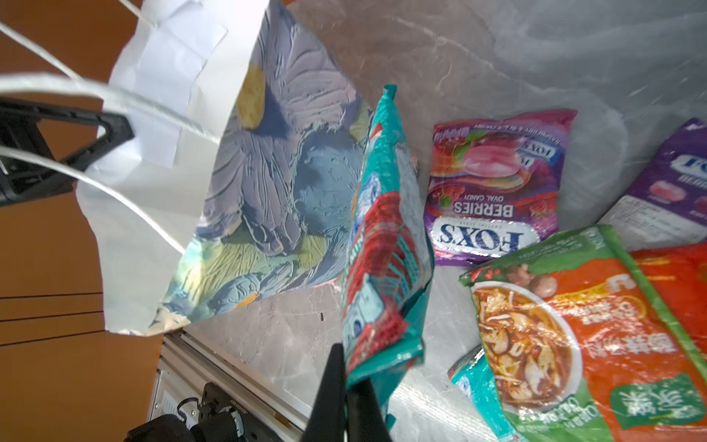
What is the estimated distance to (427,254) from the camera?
0.293 ft

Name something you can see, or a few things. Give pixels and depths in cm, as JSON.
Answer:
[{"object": "teal snack packet", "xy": [382, 249], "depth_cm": 7.7}]

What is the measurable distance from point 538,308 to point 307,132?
0.225m

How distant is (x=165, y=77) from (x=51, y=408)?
639 mm

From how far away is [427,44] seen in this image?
13.83 inches

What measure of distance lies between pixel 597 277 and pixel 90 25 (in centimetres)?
81.8

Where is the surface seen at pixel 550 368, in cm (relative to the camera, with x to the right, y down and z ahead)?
(16.2, 11.4, 19.5)

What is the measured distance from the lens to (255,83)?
12.1 cm

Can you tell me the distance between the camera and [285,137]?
0.150 m

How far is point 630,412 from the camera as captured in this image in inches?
6.49

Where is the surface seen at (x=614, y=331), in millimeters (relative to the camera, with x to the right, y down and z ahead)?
(188, 77, 173)

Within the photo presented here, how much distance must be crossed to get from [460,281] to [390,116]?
0.209m

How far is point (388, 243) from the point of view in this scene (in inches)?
3.08

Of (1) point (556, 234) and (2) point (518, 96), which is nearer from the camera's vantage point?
(1) point (556, 234)

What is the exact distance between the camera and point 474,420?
0.249m

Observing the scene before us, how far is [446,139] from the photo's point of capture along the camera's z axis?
28.8 cm

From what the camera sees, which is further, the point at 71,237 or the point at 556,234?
the point at 71,237

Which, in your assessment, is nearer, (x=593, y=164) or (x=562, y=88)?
(x=593, y=164)
